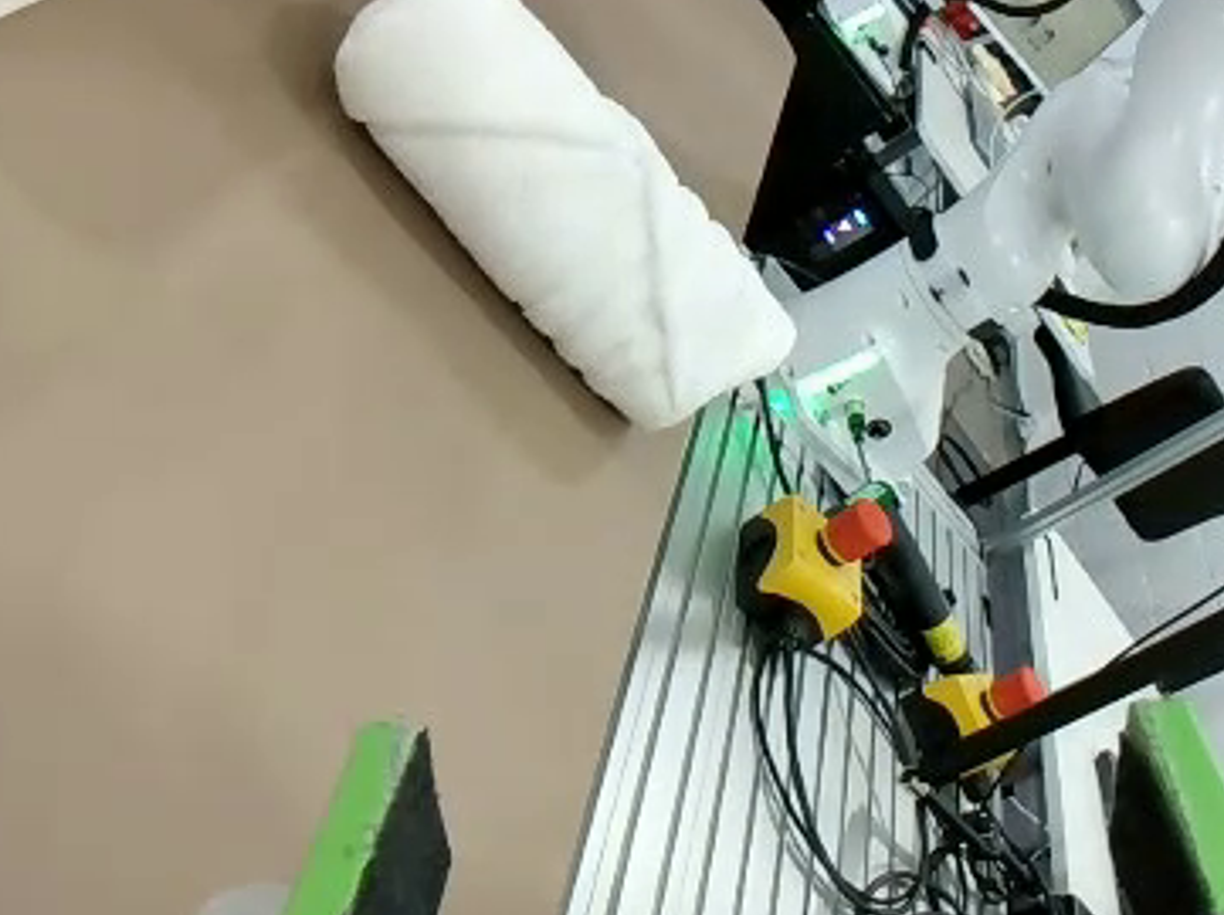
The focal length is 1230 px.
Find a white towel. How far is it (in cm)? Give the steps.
Location: (554, 188)
Edges: (483, 263), (640, 128)
Span in pixels = sqrt((640 - 483)**2 + (263 - 128)**2) = 207 px
True span ~ 8.2 cm
Distance = focal length * true span / span in pixels = 1230 * 8.2 / 207 = 48.7 cm
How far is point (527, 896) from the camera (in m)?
0.343
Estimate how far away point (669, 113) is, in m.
0.766
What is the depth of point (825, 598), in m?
0.828
